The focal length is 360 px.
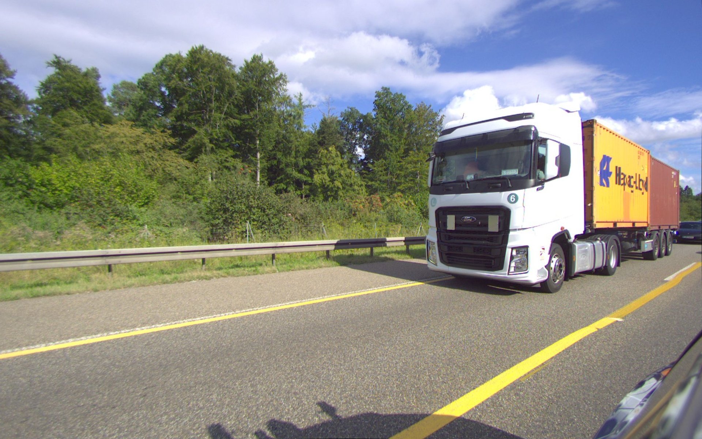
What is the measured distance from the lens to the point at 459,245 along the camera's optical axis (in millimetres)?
7656

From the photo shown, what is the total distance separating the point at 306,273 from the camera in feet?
30.8

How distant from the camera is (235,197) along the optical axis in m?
18.0

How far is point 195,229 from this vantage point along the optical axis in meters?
17.3

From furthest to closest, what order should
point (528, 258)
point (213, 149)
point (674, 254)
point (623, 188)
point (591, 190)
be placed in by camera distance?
point (213, 149) → point (674, 254) → point (623, 188) → point (591, 190) → point (528, 258)

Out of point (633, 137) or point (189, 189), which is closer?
point (633, 137)

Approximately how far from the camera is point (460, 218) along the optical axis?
25.1ft

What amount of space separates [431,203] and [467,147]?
1442mm

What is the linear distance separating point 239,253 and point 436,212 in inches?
200

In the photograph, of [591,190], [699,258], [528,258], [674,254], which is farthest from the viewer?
[674,254]

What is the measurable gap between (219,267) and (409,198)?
2170cm

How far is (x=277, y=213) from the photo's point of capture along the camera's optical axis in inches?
724

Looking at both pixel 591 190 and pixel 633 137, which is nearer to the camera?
pixel 591 190

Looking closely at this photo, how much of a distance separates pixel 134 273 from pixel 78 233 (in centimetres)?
300

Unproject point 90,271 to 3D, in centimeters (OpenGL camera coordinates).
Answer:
(-625, -131, -885)

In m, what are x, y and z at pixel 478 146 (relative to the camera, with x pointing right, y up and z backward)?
(2.86, 1.43, -7.85)

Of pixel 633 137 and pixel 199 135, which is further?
pixel 199 135

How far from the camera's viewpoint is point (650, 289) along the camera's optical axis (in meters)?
7.66

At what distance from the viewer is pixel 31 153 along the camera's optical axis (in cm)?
4688

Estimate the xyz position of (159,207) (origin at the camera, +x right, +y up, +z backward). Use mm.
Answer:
(-8957, 338, -17402)

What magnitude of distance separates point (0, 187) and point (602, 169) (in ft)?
69.5

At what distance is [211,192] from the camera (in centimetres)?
1957

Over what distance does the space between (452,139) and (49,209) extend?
16.3 metres
